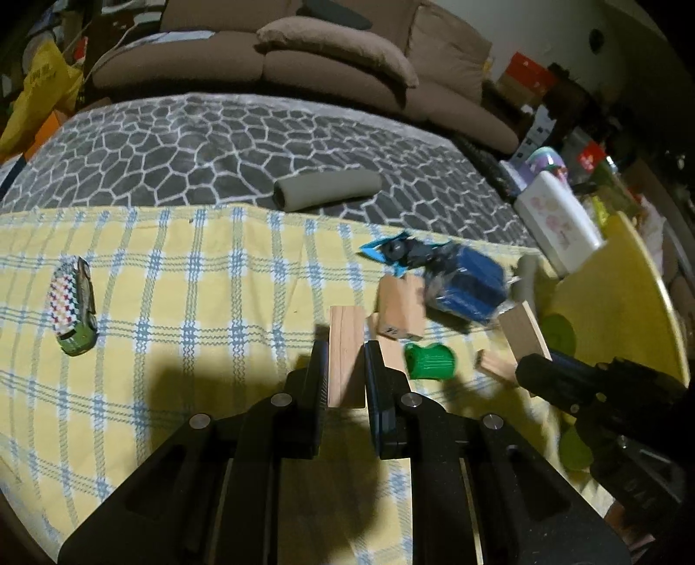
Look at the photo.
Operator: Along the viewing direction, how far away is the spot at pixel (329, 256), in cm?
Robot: Approximately 19 centimetres.
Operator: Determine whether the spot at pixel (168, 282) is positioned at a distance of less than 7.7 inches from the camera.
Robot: Yes.
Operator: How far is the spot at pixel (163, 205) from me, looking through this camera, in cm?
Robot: Approximately 17 centimetres.
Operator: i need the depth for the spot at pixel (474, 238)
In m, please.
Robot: Approximately 0.28 metres.
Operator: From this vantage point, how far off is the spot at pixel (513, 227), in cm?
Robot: Approximately 35 centimetres.
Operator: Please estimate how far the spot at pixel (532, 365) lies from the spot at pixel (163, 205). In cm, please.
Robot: Approximately 26 centimetres.
